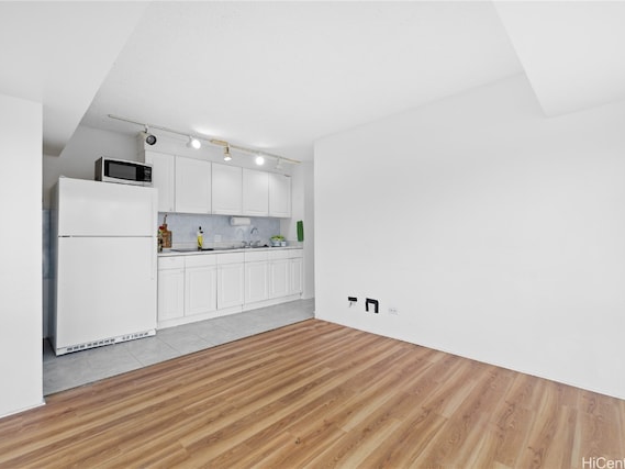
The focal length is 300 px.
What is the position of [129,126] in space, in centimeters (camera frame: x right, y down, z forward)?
(-234, -138, 390)

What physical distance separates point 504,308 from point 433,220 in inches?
41.1

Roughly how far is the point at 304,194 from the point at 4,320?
423cm

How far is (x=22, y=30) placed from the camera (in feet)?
5.01

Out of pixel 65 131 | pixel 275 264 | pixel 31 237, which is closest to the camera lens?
pixel 31 237

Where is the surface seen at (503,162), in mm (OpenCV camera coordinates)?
(1730, -654, 2652)

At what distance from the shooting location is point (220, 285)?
435 cm

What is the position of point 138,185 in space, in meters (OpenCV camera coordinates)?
(-2.08, -0.59, 3.67)

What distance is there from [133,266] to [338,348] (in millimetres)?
2493

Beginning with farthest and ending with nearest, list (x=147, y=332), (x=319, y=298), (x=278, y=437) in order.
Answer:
1. (x=319, y=298)
2. (x=147, y=332)
3. (x=278, y=437)

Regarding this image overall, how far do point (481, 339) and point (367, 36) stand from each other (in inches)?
109

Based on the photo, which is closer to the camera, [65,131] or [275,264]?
[65,131]

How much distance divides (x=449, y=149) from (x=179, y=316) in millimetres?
3807

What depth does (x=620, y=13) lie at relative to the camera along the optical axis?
1.34 meters

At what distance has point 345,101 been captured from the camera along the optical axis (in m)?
3.12

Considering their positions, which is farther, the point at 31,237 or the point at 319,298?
the point at 319,298

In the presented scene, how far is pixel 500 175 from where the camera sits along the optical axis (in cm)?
267

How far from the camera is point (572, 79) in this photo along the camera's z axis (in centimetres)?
188

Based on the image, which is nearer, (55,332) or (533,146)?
(533,146)

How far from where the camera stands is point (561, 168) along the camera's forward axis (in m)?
2.36

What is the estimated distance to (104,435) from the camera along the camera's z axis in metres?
1.85

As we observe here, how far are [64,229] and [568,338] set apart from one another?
4.70m

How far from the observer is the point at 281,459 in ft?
5.26
